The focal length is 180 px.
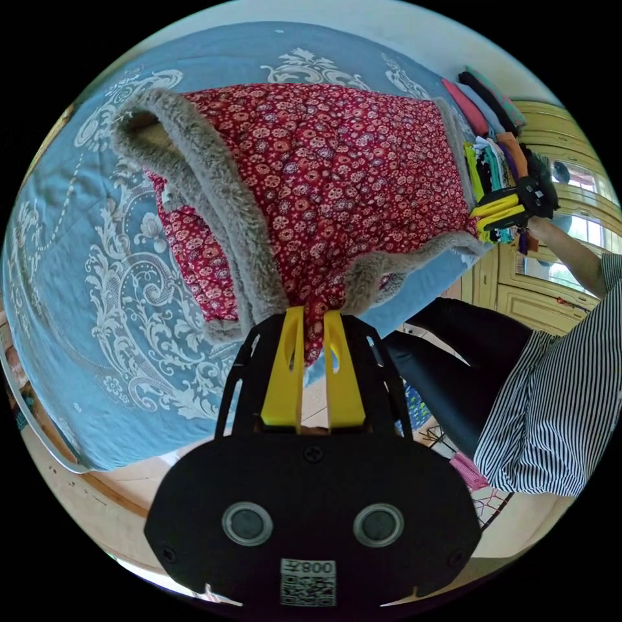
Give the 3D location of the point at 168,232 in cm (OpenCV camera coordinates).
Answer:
(-13.4, -7.6, 12.3)

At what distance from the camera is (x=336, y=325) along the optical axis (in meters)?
0.107

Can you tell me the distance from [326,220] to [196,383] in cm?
23.6

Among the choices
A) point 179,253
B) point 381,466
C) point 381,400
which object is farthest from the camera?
point 179,253

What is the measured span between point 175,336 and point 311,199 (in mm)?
201

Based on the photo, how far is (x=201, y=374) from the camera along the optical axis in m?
0.192

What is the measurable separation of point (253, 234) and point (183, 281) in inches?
4.29

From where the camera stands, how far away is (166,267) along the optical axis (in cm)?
15.1

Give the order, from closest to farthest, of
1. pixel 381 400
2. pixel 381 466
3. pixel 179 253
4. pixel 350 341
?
pixel 381 466
pixel 381 400
pixel 350 341
pixel 179 253

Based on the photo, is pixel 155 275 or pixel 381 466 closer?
pixel 381 466

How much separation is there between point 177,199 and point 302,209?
11.2cm

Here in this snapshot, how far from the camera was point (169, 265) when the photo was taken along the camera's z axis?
0.498 ft

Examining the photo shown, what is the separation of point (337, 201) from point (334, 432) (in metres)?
0.168

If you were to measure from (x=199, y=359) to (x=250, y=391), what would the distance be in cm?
16.2

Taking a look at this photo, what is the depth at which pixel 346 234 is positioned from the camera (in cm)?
16.0

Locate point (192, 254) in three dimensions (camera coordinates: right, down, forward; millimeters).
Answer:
(-107, -54, 132)

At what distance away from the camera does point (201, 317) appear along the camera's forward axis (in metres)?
0.179

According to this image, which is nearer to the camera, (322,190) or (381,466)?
(381,466)

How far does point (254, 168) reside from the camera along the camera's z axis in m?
0.109

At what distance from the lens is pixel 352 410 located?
0.065 meters

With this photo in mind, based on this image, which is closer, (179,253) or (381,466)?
(381,466)

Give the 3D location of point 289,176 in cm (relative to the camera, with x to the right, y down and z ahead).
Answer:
(-2.0, -11.4, 12.2)

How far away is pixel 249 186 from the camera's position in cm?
11.3
